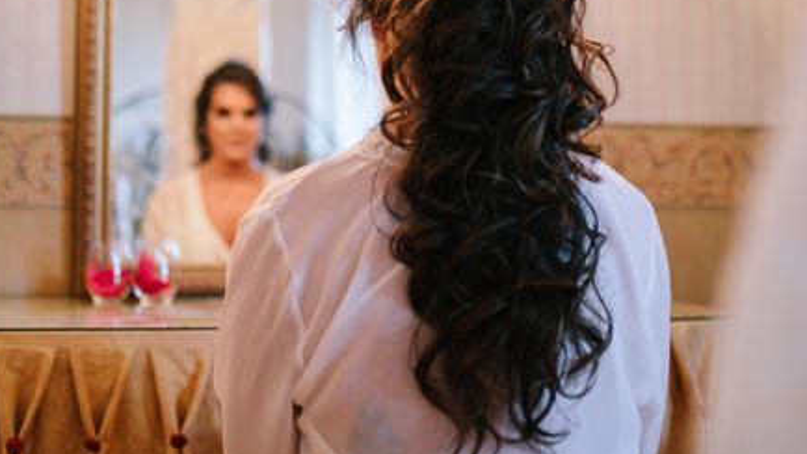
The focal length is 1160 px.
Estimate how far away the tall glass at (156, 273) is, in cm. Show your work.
Opposite edges: (161, 241), (157, 306)
Actual size ≈ 14.0 cm
Size in the image = √((161 - 157)² + (306 - 241)²) = 65 px
Distance = focal length × actual size / size in the image = 1160 × 14.0 / 65 = 249.8 cm
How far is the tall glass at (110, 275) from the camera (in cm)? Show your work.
Opposite edges: (111, 245), (110, 306)
Actual size ≈ 13.0 cm
Size in the image = √((111 - 110)² + (306 - 245)²) = 61 px
Distance = focal length × actual size / size in the image = 1160 × 13.0 / 61 = 247.2 cm
